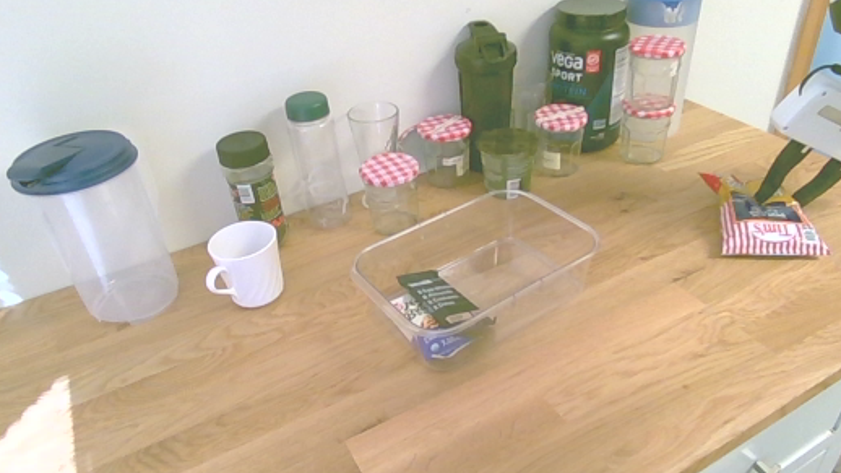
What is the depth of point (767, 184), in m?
0.87
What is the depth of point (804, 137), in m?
0.80
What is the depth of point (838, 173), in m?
0.85
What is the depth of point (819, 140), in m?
0.81
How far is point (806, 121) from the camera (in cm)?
78.7
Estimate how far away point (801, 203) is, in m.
0.89
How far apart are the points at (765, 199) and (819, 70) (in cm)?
17.9
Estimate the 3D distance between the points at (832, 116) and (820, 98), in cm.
3.6
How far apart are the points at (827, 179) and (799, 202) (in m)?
0.05
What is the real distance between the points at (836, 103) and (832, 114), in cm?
1.7
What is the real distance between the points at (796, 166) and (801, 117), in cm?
7.9
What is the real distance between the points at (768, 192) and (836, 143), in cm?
9.7
